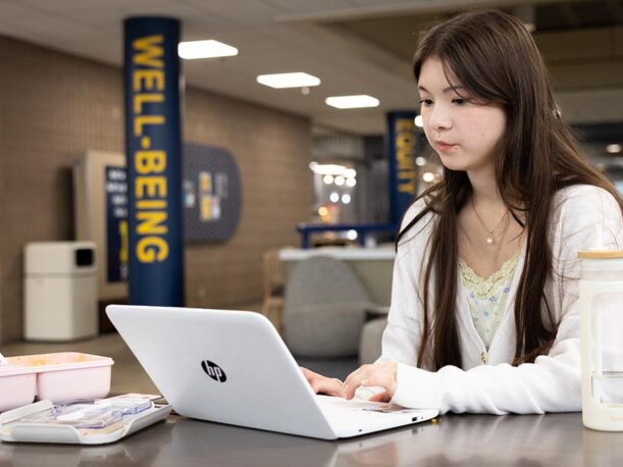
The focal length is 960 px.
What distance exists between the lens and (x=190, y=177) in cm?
1238

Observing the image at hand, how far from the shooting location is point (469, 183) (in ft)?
6.03

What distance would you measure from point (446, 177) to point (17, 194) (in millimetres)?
8151

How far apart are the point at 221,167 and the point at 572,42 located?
4.93m

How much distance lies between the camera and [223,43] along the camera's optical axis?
9718mm

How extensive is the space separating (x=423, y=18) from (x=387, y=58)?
241cm

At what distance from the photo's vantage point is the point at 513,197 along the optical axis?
1.72 m

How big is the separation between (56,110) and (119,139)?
1.24m

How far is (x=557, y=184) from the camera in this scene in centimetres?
168

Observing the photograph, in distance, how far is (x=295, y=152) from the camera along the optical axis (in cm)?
1611

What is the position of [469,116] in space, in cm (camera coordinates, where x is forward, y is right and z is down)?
(158, 26, -19)

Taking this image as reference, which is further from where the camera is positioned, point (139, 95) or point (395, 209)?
point (395, 209)

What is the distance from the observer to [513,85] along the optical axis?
1.59 m

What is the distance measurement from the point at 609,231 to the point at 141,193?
725 centimetres

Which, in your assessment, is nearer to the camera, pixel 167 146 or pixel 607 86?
pixel 167 146

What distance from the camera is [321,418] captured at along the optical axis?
48.6 inches

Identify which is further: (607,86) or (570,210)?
(607,86)

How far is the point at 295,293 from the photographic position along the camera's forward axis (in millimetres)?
8022

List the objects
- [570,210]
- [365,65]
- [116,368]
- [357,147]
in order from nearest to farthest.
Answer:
[570,210] → [116,368] → [365,65] → [357,147]

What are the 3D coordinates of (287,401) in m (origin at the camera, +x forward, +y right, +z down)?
(1.25, -0.03, 0.22)

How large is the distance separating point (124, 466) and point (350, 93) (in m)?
12.7

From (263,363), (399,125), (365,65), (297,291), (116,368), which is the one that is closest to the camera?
(263,363)

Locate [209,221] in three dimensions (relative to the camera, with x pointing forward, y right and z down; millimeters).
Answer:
(12948, -1377, -158)
